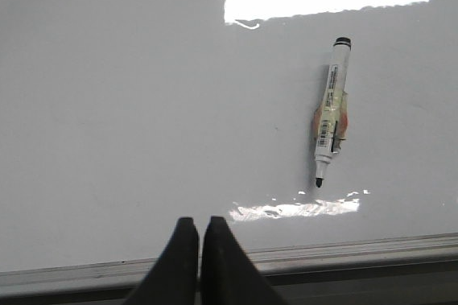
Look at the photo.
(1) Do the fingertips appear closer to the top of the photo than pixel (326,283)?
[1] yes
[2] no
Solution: [1]
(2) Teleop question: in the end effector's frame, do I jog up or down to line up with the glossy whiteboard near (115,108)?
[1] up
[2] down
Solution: [2]
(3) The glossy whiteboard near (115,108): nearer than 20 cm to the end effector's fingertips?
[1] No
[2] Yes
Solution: [1]
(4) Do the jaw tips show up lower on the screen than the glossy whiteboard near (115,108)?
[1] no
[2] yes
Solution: [2]
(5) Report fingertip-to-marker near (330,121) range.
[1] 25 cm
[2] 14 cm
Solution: [1]
